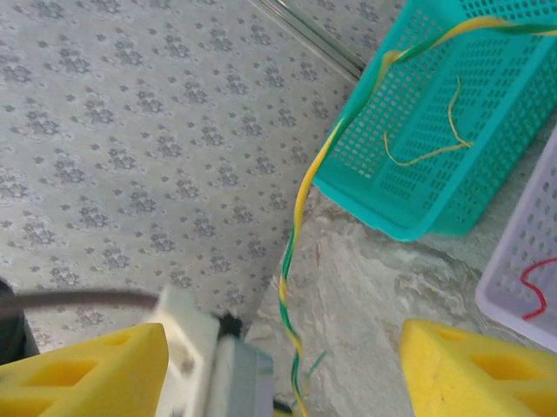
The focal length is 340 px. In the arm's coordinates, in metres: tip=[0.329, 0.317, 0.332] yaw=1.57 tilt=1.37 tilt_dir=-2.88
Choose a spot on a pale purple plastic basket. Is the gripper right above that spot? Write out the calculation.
Pale purple plastic basket: at (528, 241)
Spot straight below the gripper: right of the picture
Error right in the picture: about 0.025 m (as if seen from straight overhead; perspective puts the point's pixel left of the landing spot)
Error up in the picture: about 0.142 m
Picture right, in the arm's axes = (cos(yaw), sin(yaw)) = (cos(1.57), sin(1.57)) = (0.001, 1.000)
Picture up, in the arm's axes = (-sin(yaw), cos(yaw)) = (-1.000, 0.001)
Move = error right * picture right + error up * picture up = 0.025 * (0.001, 1.000) + 0.142 * (-1.000, 0.001) = (-0.142, 0.025) m
New position = tip + move = (0.329, 0.317) + (-0.142, 0.025) = (0.187, 0.342) m
Distance to move = sqrt((-0.142)^2 + 0.025^2) = 0.144 m
Lined up (within 0.02 m)? 0.144 >= 0.02, so no
